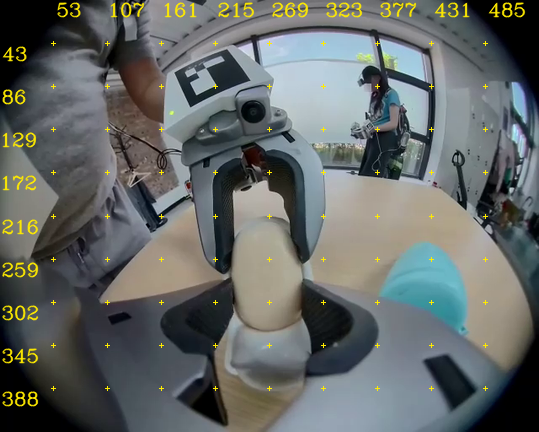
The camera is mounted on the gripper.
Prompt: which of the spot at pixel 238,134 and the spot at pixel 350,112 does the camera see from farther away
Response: The spot at pixel 350,112.

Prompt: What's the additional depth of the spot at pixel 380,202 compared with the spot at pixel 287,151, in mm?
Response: 203 millimetres.

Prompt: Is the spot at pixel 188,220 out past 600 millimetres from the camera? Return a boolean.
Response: False

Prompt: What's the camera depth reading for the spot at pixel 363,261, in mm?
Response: 177 millimetres.

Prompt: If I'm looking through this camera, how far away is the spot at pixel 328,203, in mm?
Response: 328 millimetres.

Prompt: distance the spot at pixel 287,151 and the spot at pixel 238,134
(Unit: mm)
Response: 44 millimetres.

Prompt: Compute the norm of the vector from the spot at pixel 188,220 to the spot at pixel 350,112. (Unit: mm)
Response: 2244 millimetres.

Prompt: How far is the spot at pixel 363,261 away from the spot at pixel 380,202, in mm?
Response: 243 millimetres.

